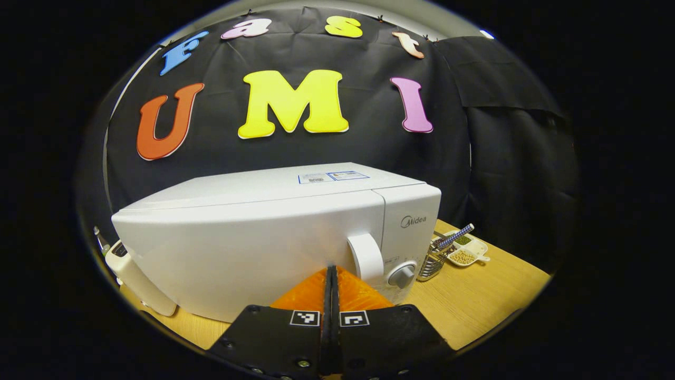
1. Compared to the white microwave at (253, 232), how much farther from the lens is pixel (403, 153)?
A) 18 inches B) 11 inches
A)
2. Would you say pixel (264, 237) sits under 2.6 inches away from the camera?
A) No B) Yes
A)
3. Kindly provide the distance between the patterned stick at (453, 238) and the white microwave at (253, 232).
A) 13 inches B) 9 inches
A)
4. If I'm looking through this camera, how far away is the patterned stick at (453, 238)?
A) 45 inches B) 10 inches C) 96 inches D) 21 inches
B)
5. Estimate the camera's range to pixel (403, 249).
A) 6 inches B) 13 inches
A)
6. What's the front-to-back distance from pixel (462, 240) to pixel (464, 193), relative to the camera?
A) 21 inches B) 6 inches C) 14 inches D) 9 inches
C)
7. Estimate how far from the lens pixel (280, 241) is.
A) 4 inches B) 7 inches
A)
